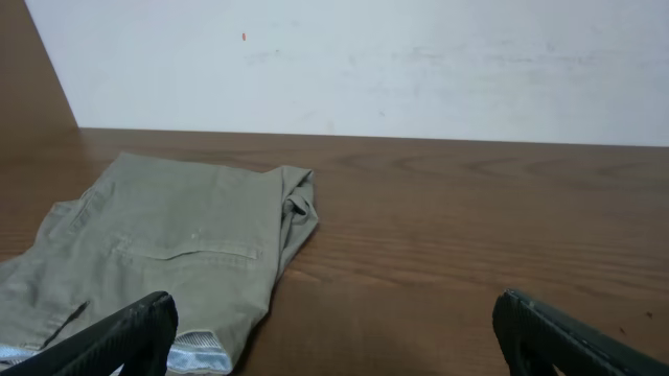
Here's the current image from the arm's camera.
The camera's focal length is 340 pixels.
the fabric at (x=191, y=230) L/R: left
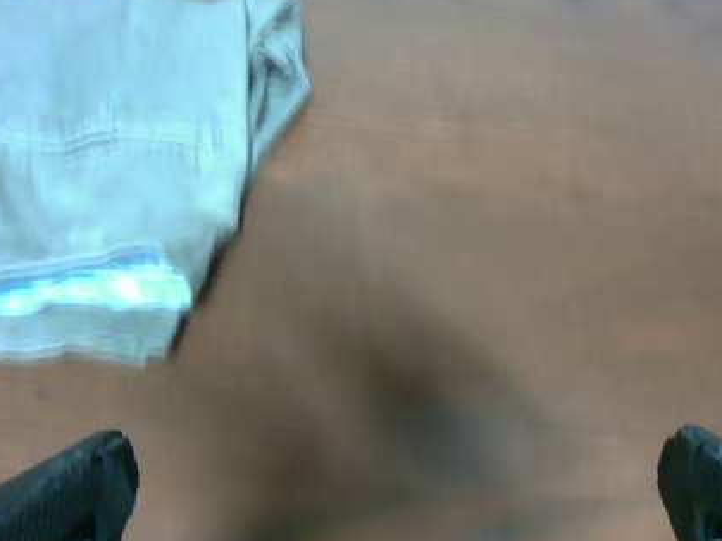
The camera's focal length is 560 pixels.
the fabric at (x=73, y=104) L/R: left
